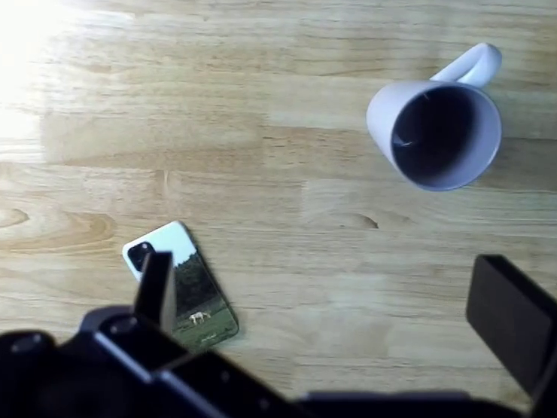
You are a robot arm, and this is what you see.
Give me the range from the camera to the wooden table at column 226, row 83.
Somewhere near 53.9 cm.
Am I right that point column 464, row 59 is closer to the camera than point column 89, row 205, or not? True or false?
True.
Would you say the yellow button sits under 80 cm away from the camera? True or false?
I'd need a view that shows the yellow button, and this one doesn't.
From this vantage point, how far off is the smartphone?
59.8 cm from the camera.
